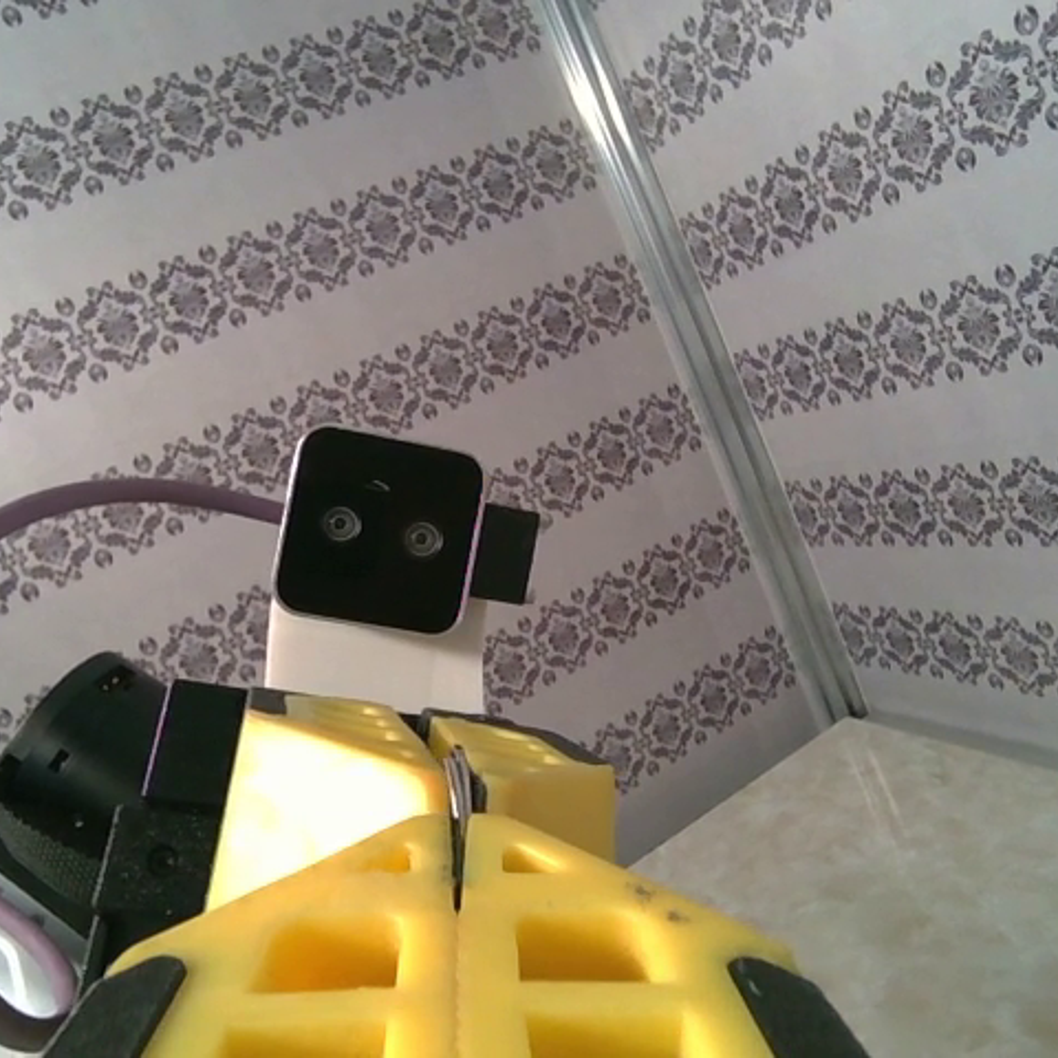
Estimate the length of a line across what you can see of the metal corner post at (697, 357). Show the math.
Physical size: about 5.2 cm
Edges: (675, 367), (726, 346)
Size in the image = sqrt((726 - 675)^2 + (367 - 346)^2) = 55 px
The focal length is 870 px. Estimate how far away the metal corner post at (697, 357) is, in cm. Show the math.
Distance from the camera = focal length * physical size / size in the image = 870 * 5.2 / 55 = 82.3 cm
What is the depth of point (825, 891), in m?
0.639
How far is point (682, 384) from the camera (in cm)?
85.4
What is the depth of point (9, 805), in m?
0.234
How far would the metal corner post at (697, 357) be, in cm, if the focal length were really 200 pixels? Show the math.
Distance from the camera = focal length * physical size / size in the image = 200 * 5.2 / 55 = 18.9 cm
